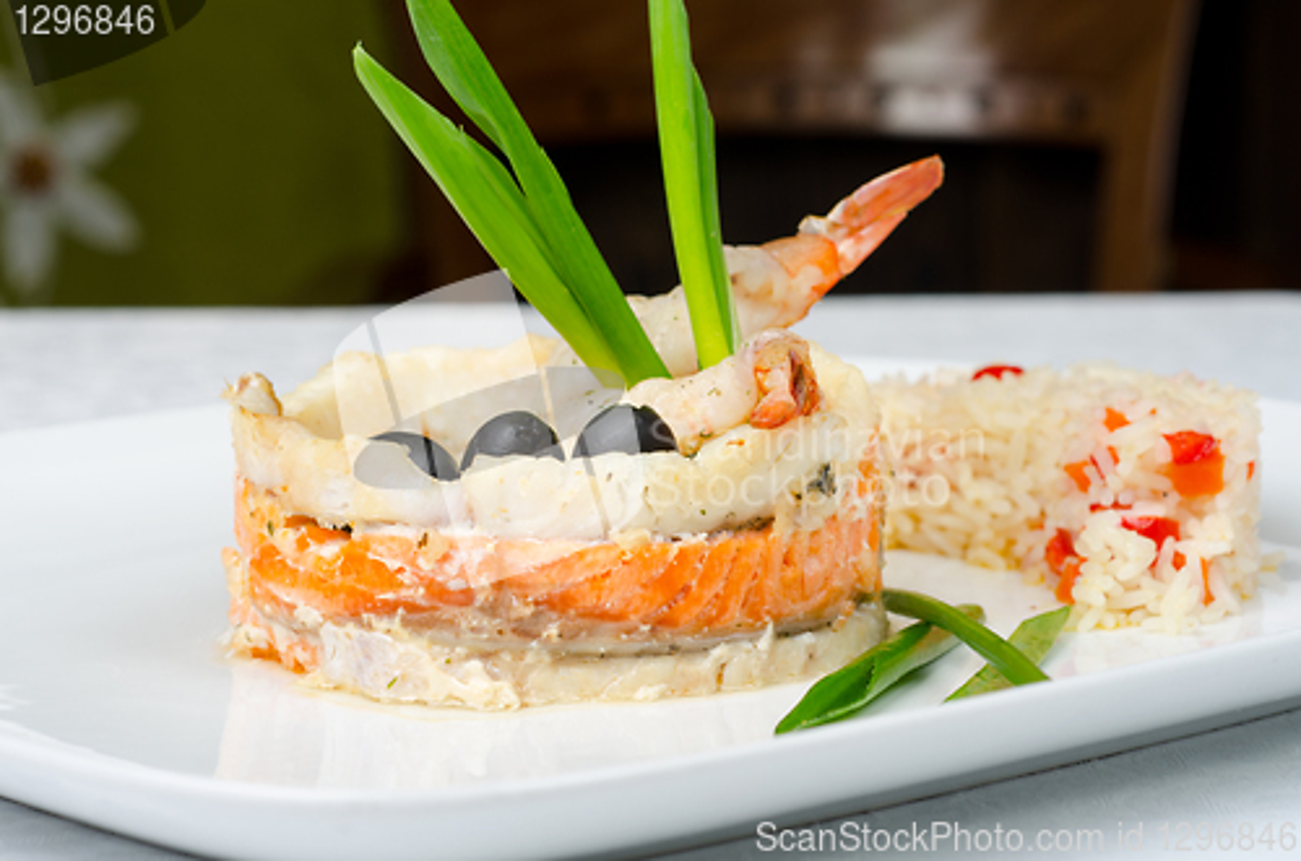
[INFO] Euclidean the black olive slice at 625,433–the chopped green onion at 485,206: 3.9 centimetres
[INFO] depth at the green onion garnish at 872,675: 28.3 centimetres
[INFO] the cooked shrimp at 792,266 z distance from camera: 34.3 centimetres
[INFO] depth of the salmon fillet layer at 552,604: 28.7 centimetres
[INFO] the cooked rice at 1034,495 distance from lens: 36.6 centimetres
